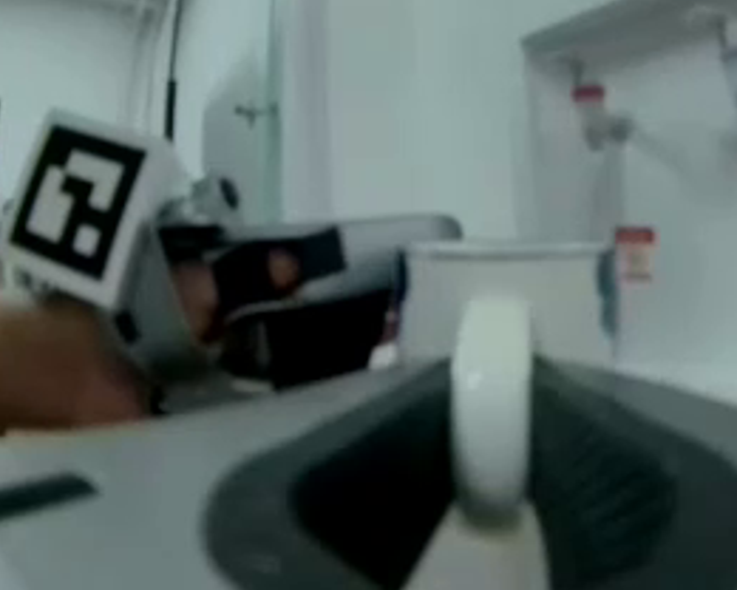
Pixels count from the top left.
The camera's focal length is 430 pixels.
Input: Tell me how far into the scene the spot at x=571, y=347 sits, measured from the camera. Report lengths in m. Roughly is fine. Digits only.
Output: 0.11
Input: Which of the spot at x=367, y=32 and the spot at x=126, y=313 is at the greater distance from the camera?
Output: spot at x=367, y=32
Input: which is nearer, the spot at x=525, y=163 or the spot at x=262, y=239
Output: spot at x=262, y=239
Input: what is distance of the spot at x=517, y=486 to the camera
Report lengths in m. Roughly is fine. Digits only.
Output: 0.10
